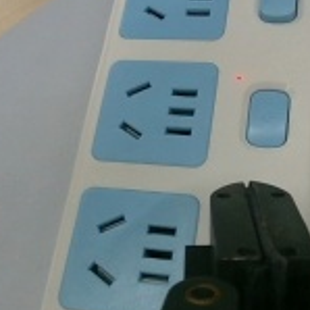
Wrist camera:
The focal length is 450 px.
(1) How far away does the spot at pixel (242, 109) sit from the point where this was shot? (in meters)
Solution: Roughly 0.130 m from the viewpoint.
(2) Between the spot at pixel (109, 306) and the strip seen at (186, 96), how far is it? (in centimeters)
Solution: I get 6.4 cm.
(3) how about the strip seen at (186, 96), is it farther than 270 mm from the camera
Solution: no
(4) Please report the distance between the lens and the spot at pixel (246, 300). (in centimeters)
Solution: Its depth is about 7.7 cm.
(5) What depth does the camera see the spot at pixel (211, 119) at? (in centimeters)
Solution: Approximately 13.1 cm.
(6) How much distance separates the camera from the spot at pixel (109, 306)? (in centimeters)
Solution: Approximately 11.6 cm.
